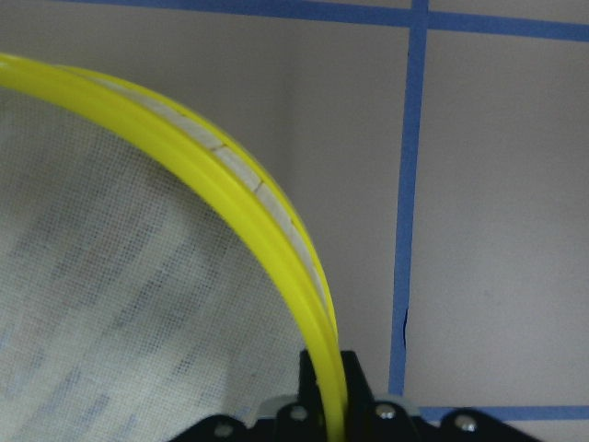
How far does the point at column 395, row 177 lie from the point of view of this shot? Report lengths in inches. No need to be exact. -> From the lens, the point at column 395, row 177 is about 10 inches away.
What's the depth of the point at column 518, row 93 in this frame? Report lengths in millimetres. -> In camera coordinates, the point at column 518, row 93 has a depth of 248 millimetres.
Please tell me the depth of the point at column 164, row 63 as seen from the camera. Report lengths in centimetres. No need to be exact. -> The depth of the point at column 164, row 63 is 23 centimetres.
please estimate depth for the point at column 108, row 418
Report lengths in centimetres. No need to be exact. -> In this image, the depth of the point at column 108, row 418 is roughly 15 centimetres.
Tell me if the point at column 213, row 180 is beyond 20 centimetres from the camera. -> no
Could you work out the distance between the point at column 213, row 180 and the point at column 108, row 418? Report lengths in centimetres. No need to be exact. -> A string stretched from the point at column 213, row 180 to the point at column 108, row 418 would measure 11 centimetres.
